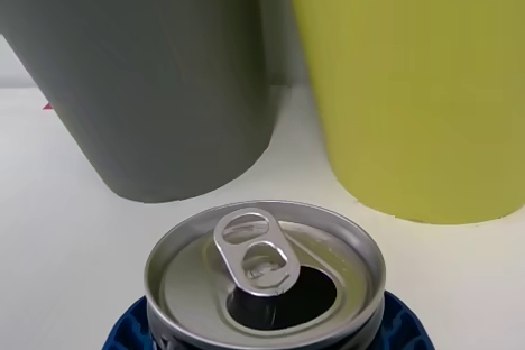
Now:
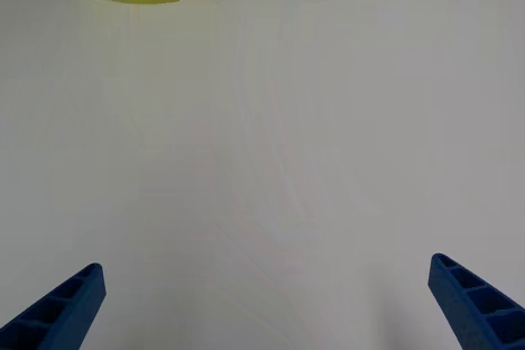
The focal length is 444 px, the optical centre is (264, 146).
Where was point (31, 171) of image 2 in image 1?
out of view
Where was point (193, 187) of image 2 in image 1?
out of view
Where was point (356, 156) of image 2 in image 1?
out of view
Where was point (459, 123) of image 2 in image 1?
out of view
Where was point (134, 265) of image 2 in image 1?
out of view
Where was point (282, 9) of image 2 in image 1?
out of view
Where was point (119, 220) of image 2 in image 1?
out of view
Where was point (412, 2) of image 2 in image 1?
out of view
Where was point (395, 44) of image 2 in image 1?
out of view
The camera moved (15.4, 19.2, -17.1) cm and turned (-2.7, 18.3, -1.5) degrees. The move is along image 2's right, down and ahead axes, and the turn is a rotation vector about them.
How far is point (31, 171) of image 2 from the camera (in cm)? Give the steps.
Match in image 1: out of view, so can't triangulate
Depth ≈ 27.0 cm
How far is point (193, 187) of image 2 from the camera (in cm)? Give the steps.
Match in image 1: out of view, so can't triangulate
Depth ≈ 26.7 cm
